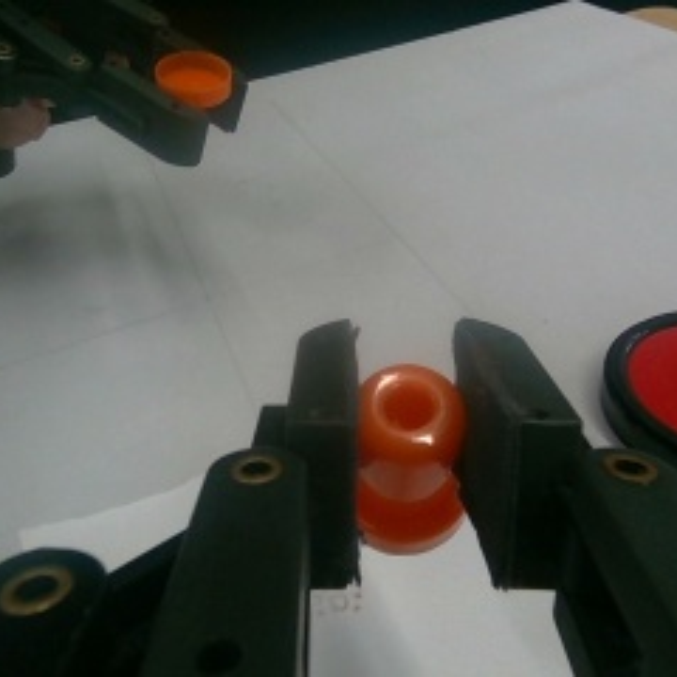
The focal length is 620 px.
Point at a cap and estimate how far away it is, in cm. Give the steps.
Position in the image: (190, 80)
Endpoints: (158, 59), (229, 94)
Span in pixels = sqrt((229 - 158)**2 + (94 - 59)**2) = 79 px
Actual span ~ 2.7 cm
Distance = focal length * actual span / span in pixels = 620 * 2.7 / 79 = 21.2 cm
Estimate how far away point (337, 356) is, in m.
0.084
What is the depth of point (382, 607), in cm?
16.0
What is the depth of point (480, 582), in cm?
16.3
